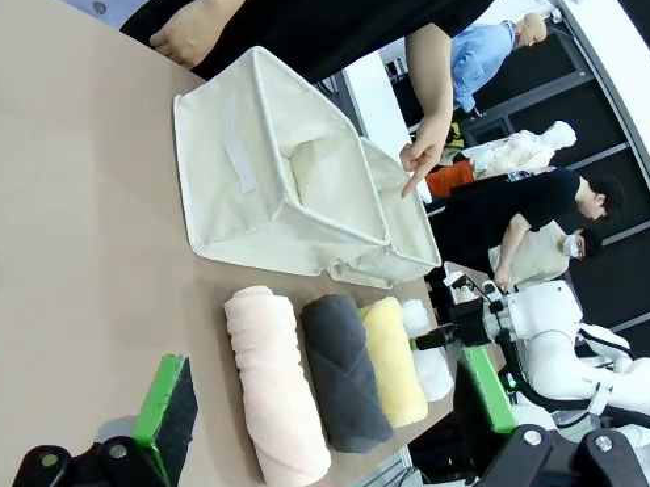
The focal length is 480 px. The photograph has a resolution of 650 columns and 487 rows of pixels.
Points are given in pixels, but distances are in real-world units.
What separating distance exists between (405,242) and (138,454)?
0.918 metres

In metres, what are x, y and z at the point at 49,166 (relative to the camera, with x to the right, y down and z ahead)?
(-0.244, -0.067, 0.369)

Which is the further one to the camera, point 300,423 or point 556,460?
point 300,423

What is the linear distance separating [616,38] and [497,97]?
1.299m

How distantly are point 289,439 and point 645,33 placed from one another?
460.4 cm

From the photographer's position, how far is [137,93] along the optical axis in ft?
1.655

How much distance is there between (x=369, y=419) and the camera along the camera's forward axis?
0.570 meters

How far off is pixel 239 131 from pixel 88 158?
169 millimetres

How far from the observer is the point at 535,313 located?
0.808 meters

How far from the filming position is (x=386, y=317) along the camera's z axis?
76.2cm

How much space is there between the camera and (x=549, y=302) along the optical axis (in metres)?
0.805

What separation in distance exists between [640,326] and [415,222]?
3530mm

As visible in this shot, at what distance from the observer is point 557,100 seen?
378.1cm

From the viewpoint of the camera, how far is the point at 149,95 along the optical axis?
0.523m

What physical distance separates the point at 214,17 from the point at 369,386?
0.525m

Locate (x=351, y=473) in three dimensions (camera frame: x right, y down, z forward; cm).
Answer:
(3.7, 31.8, 60.7)

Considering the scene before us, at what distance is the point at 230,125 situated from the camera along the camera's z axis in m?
0.521

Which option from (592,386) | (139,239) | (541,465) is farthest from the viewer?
(592,386)

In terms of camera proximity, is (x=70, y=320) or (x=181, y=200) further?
(x=181, y=200)

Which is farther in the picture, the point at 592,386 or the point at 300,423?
the point at 592,386

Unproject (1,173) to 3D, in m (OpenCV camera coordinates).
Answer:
(-0.262, -0.055, 0.322)

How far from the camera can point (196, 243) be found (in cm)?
50.7

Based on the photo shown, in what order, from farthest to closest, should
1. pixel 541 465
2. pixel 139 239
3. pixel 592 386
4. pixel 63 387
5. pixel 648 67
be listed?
pixel 648 67
pixel 592 386
pixel 139 239
pixel 63 387
pixel 541 465
